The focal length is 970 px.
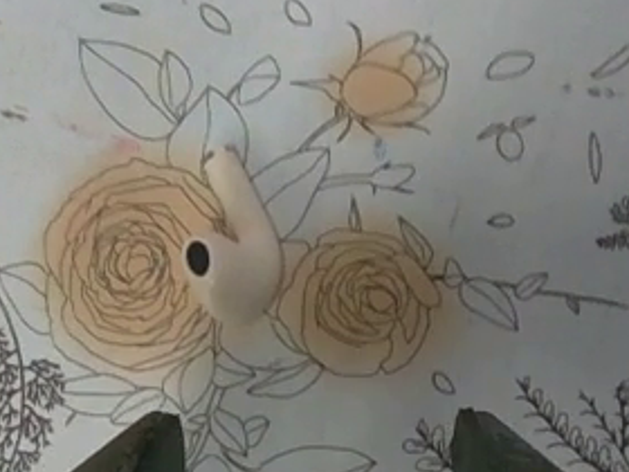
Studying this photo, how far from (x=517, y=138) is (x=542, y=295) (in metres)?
0.028

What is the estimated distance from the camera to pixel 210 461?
17.3 centimetres

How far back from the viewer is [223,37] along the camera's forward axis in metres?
0.183

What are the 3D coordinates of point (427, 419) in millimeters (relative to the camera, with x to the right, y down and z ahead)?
(20, 32, 167)

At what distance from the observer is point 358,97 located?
17.7 centimetres

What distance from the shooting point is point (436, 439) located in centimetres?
16.7

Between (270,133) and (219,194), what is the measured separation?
0.57 inches

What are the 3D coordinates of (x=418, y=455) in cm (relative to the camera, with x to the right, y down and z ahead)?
(1.8, 3.8, 16.7)

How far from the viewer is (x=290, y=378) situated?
17.3cm

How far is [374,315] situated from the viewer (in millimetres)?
171

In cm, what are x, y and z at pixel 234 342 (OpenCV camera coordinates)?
(-1.4, 1.9, 17.5)

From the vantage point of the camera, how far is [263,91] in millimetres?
181

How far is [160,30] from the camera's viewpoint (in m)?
0.186

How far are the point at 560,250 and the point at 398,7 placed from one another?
5.2 cm

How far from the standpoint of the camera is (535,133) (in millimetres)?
171

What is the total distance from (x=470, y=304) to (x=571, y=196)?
2.5 cm

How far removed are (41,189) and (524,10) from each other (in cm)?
9.5

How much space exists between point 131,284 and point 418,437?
60 millimetres
